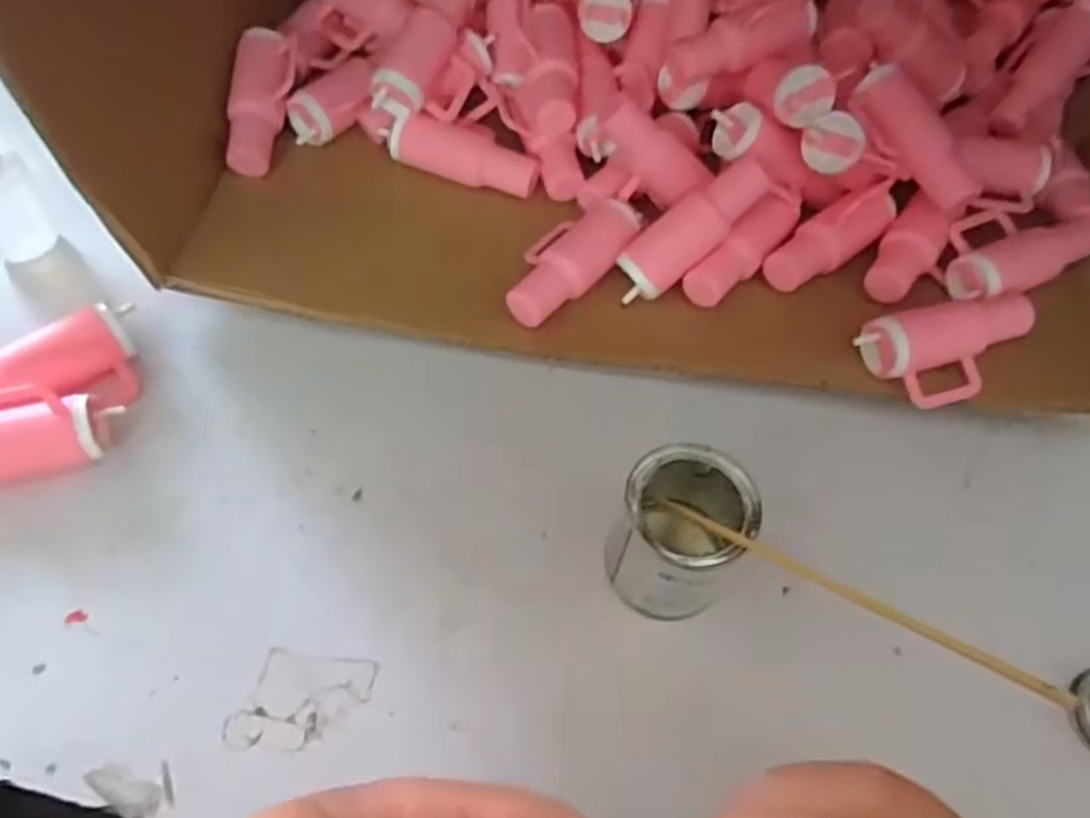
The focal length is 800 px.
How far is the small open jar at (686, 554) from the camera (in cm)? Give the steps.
Edge pixels: (680, 443), (680, 619)
Actual size ~ 7.3 cm
Size in pixels = 619 - 443 = 176 px
Distance = focal length * actual size / size in pixels = 800 * 7.3 / 176 = 33.2 cm
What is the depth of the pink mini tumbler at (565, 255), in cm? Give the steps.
Edge pixels: (508, 311), (631, 206)
Actual size ~ 8.3 cm
Size in pixels = sqrt((631 - 508)**2 + (311 - 206)**2) = 162 px
Distance = focal length * actual size / size in pixels = 800 * 8.3 / 162 = 41.0 cm
